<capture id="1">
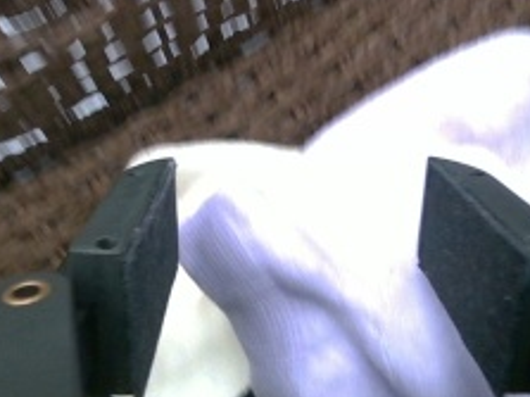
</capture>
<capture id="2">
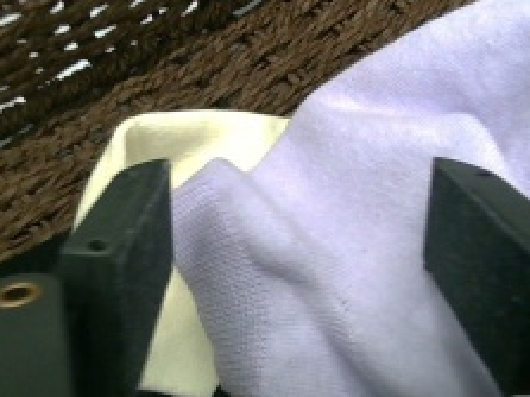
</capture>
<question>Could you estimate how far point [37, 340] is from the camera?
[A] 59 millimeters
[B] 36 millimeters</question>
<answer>A</answer>
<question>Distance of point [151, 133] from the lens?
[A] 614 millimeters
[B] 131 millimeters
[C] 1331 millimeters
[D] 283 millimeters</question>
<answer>B</answer>
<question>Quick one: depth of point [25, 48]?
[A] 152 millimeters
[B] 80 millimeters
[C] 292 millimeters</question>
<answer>A</answer>
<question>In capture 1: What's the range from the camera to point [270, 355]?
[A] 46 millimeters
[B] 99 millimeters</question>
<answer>B</answer>
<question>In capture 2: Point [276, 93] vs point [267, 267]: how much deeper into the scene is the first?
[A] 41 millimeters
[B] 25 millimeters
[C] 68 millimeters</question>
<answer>C</answer>
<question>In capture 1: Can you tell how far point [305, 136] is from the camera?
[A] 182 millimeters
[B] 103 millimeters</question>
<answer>A</answer>
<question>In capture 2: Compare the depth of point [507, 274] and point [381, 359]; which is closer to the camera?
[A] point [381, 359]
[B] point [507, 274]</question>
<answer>B</answer>
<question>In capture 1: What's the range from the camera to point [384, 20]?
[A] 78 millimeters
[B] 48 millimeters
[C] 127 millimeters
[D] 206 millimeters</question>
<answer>D</answer>
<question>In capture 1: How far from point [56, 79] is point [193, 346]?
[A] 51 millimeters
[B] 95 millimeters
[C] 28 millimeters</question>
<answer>B</answer>
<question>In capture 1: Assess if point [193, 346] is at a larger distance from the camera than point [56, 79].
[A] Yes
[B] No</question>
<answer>B</answer>
